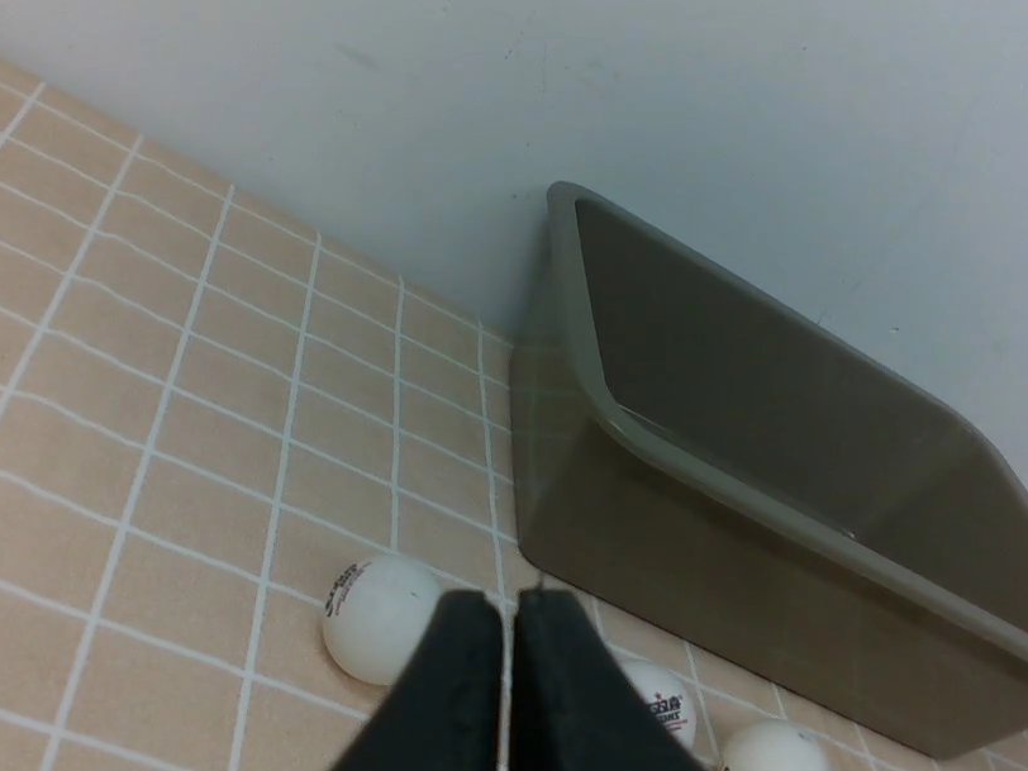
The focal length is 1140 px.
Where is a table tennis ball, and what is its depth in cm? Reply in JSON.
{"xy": [385, 591], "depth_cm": 34.9}
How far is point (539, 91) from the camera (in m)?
0.559
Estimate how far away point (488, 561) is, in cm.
45.3
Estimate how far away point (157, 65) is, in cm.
54.9
